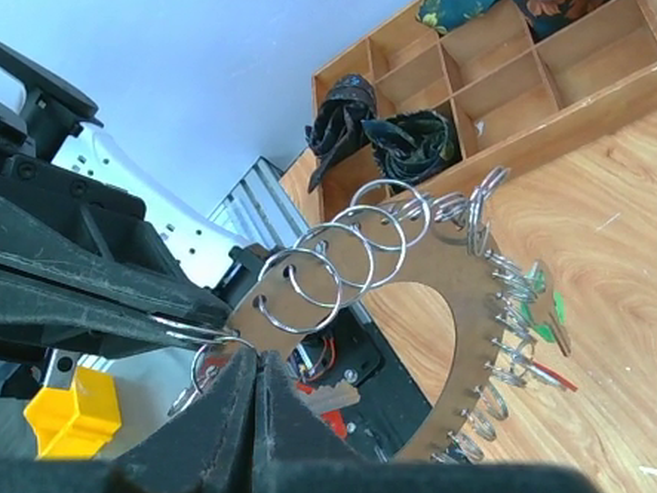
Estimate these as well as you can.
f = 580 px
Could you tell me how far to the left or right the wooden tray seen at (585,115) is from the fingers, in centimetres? Best guess: 25.7 cm right.
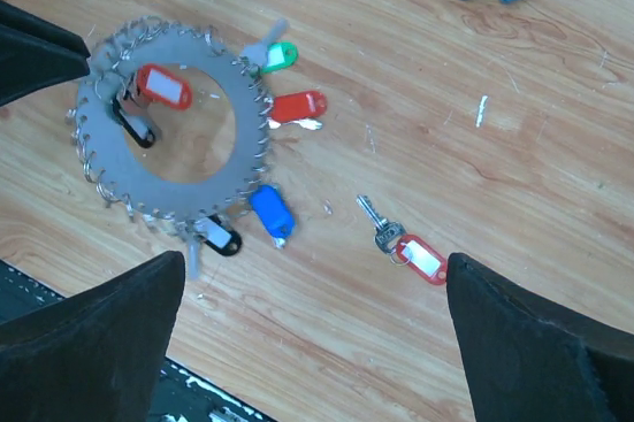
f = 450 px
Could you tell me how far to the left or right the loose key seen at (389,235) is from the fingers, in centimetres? Best guess: 5.1 cm right.
